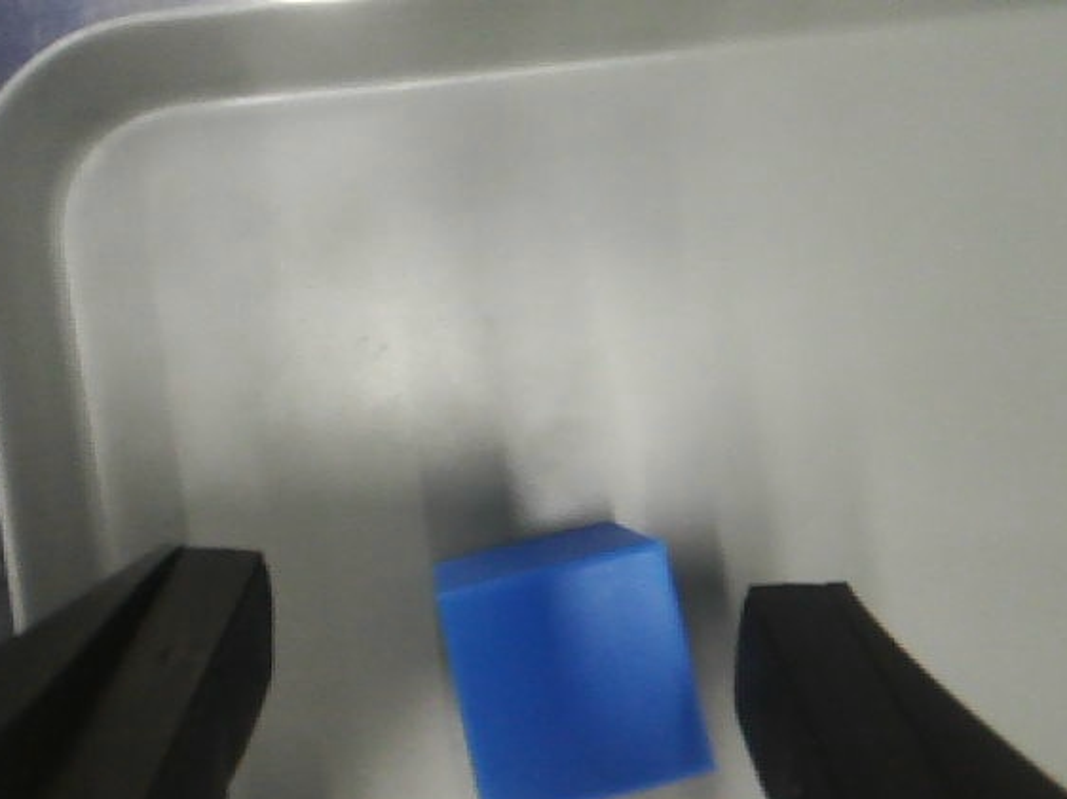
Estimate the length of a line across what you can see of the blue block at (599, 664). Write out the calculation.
Physical size ≈ 3.4 cm
Edges: (458, 696), (686, 645)
Size in the image = sqrt((686 - 458)^2 + (696 - 645)^2) = 234 px
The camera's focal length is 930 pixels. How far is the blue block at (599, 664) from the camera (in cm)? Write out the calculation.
Depth = focal length * physical size / size in the image = 930 * 3.4 / 234 = 13.5 cm
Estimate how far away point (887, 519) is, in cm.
18.9
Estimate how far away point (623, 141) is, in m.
0.176
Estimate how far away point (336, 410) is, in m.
0.168
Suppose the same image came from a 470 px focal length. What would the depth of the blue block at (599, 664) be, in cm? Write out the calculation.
Depth = focal length * physical size / size in the image = 470 * 3.4 / 234 = 6.8 cm
